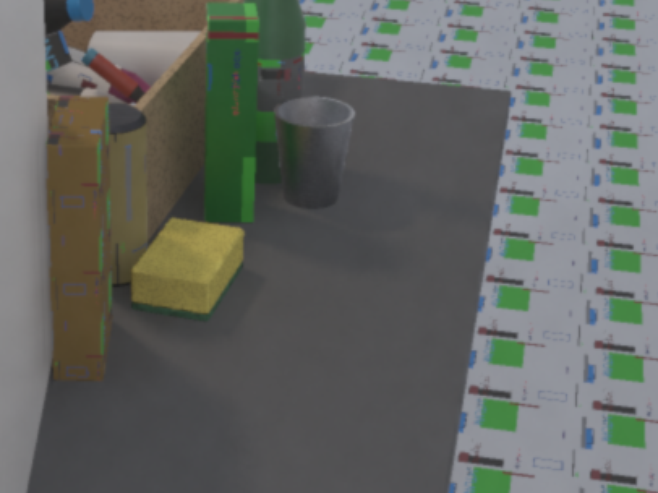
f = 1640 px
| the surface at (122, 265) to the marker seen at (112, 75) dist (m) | 0.28 |
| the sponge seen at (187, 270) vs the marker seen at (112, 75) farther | marker |
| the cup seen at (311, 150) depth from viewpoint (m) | 1.36 |
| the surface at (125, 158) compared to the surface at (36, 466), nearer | surface at (36, 466) |
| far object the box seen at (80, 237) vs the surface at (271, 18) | surface at (271, 18) |
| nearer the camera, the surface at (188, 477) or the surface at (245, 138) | surface at (188, 477) |
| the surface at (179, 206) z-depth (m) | 1.38 |
